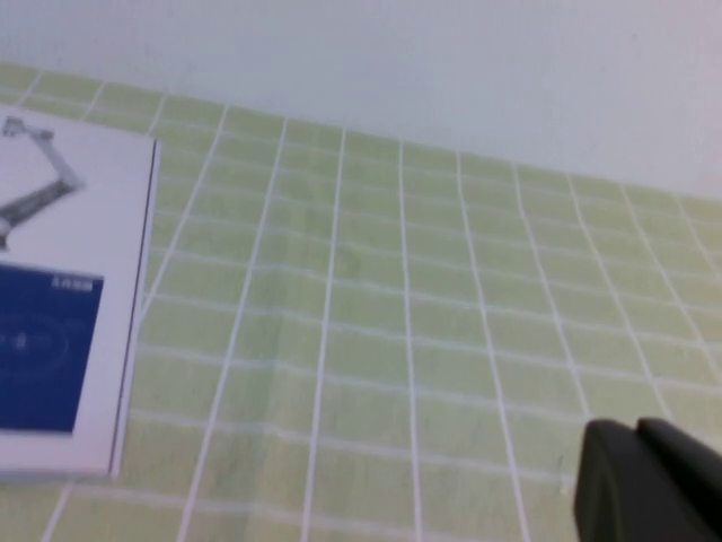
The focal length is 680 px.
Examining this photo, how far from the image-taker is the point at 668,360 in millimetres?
417

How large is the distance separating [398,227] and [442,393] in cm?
15.5

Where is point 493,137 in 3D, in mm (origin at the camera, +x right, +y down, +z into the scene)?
(114, -125, 576)

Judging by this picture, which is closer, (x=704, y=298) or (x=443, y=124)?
(x=704, y=298)

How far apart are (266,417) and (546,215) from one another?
0.306m

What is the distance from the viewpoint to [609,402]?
14.80 inches

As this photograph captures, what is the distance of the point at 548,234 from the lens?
1.670 ft

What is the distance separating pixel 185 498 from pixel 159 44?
15.21 inches

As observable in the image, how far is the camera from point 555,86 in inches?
21.55

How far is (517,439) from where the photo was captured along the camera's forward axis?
0.340 m

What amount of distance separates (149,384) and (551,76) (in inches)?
15.54

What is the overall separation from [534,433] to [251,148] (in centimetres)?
30.1

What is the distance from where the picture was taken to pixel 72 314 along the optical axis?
1.111 ft

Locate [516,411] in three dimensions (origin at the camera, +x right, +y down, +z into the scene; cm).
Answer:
(8.2, 6.5, 35.6)

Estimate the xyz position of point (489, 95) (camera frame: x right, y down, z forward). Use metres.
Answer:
(0.105, -0.153, 0.554)

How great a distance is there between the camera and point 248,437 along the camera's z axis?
1.008 feet

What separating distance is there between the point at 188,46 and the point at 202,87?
0.108ft

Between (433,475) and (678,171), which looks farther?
(678,171)

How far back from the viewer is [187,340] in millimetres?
348

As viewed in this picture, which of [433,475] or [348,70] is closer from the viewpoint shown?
[433,475]

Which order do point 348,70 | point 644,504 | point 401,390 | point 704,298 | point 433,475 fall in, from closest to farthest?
point 644,504 → point 433,475 → point 401,390 → point 704,298 → point 348,70

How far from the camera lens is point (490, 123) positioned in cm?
56.8

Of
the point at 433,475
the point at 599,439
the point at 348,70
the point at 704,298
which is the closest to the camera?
the point at 599,439
